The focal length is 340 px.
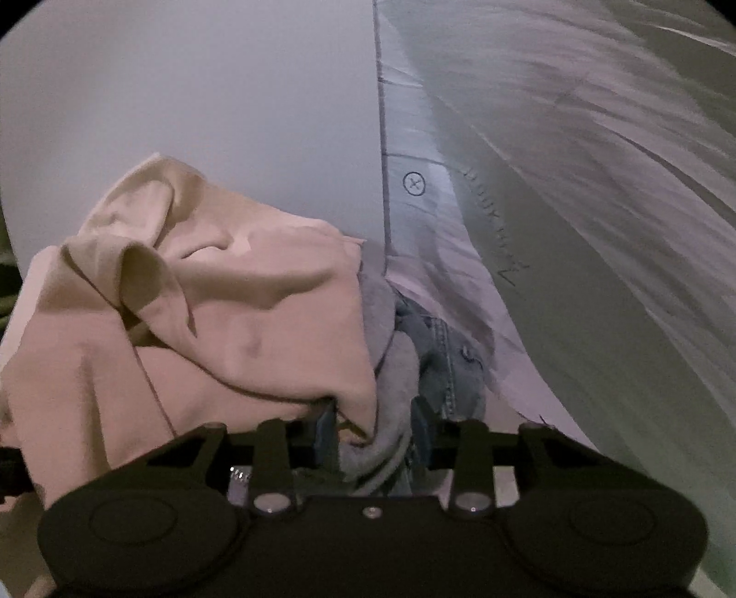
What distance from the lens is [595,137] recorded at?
14.2cm

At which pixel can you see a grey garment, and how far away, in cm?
(395, 368), 19.4 cm

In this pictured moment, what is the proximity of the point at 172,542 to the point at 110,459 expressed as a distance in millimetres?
90

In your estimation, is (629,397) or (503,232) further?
(503,232)

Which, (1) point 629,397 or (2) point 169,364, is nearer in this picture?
(2) point 169,364

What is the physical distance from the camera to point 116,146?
0.19 metres

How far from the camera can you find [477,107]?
0.21 m

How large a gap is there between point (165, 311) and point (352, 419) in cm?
10.1

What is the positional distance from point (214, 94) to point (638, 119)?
0.30m

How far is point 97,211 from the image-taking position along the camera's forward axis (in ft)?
0.64

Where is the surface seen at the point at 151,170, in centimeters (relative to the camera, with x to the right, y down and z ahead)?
(-17.9, -11.9, 21.2)

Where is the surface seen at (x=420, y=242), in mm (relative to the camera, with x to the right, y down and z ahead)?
(49, -85, 367)

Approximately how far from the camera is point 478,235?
29.2cm

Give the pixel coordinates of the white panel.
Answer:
(183, 92)

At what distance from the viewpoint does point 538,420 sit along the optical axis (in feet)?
0.91

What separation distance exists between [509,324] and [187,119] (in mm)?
336

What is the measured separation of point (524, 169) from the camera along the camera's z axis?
0.20 meters

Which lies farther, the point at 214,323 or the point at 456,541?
the point at 214,323

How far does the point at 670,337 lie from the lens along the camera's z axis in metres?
0.14
